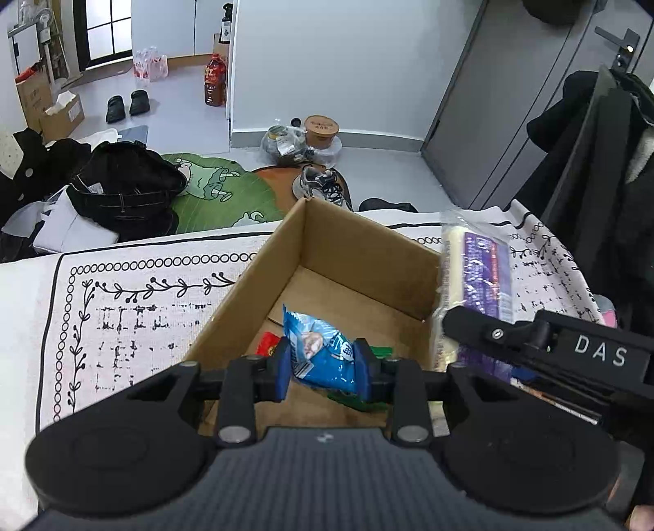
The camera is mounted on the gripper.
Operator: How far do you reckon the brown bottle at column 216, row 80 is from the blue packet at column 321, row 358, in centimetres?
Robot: 157.4
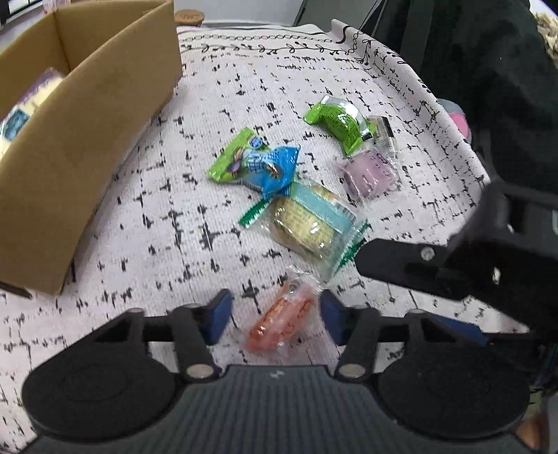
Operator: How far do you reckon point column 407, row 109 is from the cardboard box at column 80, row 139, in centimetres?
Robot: 34.0
